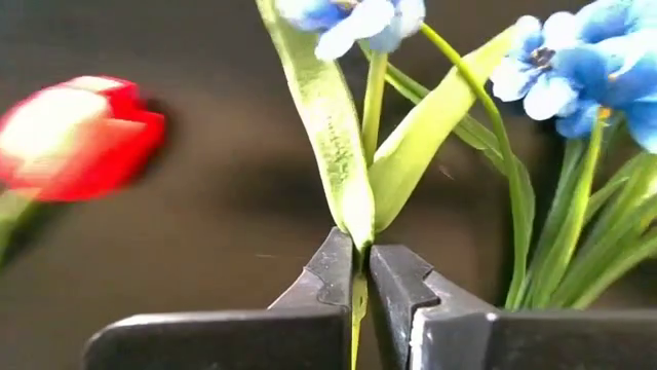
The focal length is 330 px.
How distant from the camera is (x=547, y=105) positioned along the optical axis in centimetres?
12.5

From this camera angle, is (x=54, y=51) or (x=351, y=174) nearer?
(x=351, y=174)

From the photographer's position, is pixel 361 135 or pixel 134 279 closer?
pixel 361 135

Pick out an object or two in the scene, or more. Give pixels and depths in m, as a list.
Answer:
- blue spray (561, 76): 0.124 m

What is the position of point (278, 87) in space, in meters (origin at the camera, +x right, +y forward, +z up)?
(-0.023, 0.136, 0.039)

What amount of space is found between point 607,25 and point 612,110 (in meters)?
0.03

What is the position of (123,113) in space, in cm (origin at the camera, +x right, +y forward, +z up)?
(-7.3, 11.4, 2.5)

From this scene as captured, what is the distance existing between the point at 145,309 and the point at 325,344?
151mm

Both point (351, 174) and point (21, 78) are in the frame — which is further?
point (21, 78)

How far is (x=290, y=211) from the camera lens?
0.475 feet

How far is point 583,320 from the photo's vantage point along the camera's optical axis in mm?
36

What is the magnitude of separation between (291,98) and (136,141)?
0.194ft

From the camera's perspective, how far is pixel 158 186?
0.467 ft

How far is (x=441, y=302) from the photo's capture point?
61mm

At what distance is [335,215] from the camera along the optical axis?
101mm

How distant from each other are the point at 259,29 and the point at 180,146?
0.06 meters

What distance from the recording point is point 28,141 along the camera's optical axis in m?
0.11

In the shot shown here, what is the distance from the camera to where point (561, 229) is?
13.5cm
